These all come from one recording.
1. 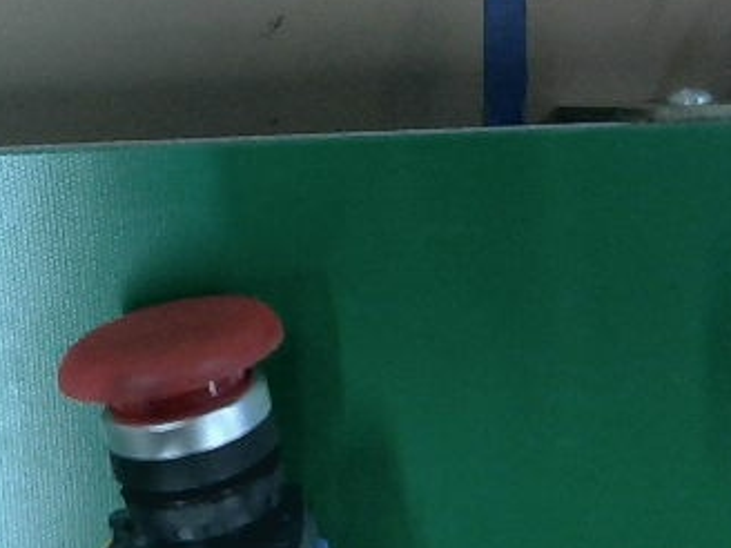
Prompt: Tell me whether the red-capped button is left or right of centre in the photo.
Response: Left.

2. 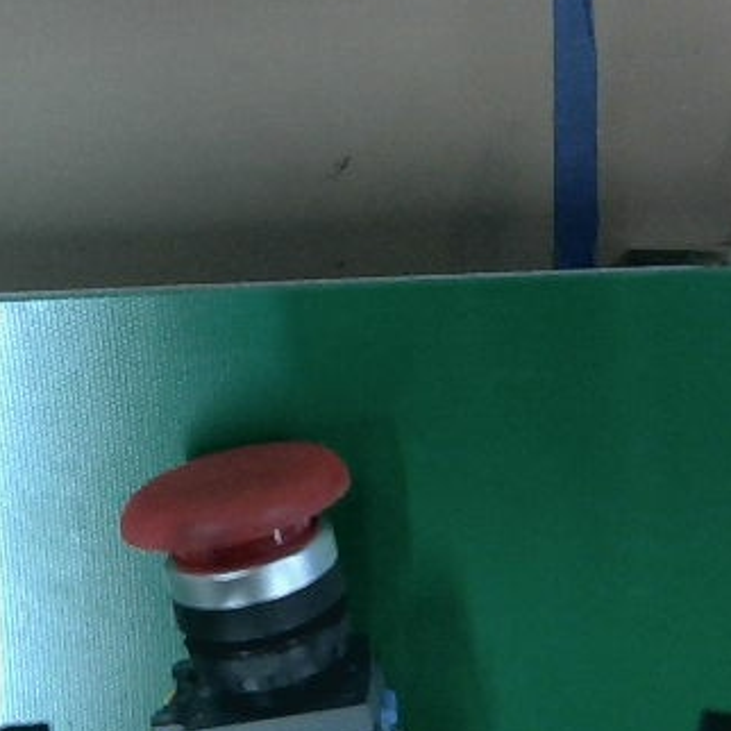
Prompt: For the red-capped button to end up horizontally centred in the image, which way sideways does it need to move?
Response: Right.

